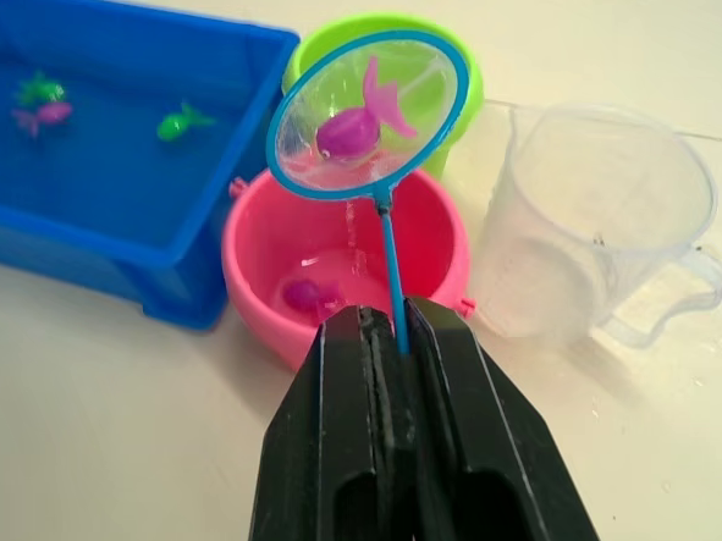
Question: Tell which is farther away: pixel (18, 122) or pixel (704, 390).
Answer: Pixel (18, 122).

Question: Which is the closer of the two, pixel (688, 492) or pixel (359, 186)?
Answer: Pixel (359, 186).

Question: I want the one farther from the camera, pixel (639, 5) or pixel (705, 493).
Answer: Pixel (639, 5).

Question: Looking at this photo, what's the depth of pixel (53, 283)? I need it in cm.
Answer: Around 29.0cm.

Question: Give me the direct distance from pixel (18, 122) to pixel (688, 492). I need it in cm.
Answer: Around 48.7cm.

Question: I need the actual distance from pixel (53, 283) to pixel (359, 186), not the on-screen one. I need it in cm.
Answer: Around 23.1cm.

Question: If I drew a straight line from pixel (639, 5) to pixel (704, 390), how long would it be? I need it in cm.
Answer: Around 39.7cm.

